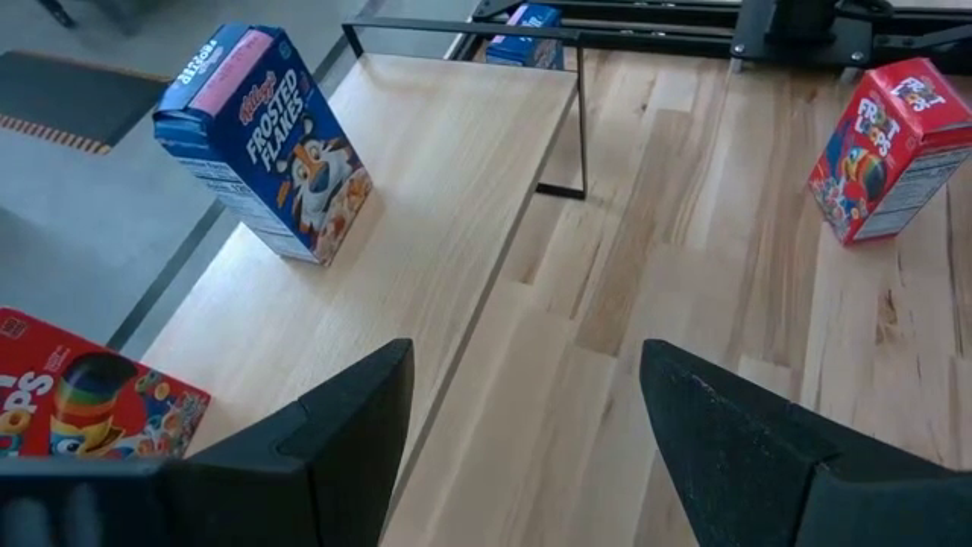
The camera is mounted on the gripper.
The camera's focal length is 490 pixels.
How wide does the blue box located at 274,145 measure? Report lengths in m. around 0.081 meters
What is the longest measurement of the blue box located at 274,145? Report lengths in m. around 0.126 meters
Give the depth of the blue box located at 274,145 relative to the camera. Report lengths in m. around 0.254 meters
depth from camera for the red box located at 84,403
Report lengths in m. around 0.217 meters
